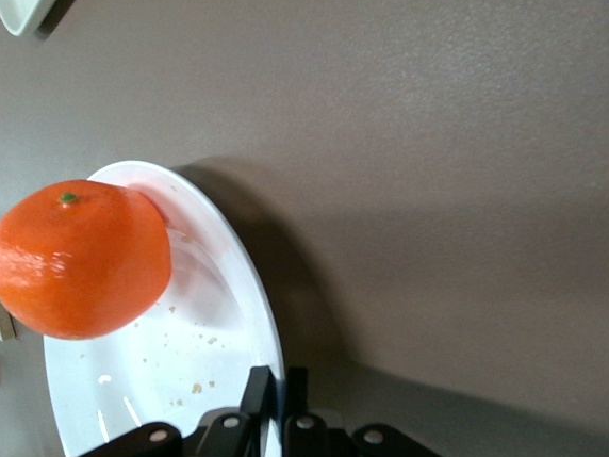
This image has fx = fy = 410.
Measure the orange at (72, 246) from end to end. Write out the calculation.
True span ≈ 6.6 cm
Endpoints: (36, 192), (125, 325)
Span in the image = √((125 − 36)² + (325 − 192)²) = 160 px
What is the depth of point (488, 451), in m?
0.139
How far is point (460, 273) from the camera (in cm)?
13.2
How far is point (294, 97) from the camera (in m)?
0.160
